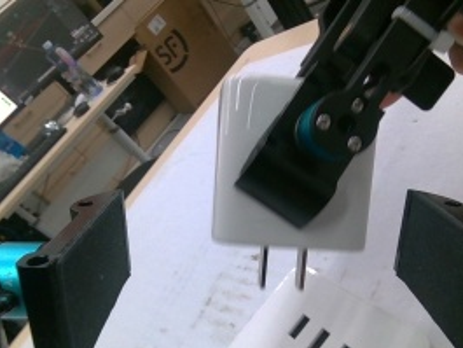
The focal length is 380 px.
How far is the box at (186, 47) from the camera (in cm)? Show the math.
True span ≈ 56.0 cm
Endpoints: (151, 78), (213, 24)
Span in the image = √((213 − 151)² + (78 − 24)²) = 82 px
Depth = focal length × true span ÷ span in the image = 380 × 56.0 ÷ 82 = 259.5 cm
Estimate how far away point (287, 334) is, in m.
0.191
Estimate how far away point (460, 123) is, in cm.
25.2
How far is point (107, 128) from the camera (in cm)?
186.7
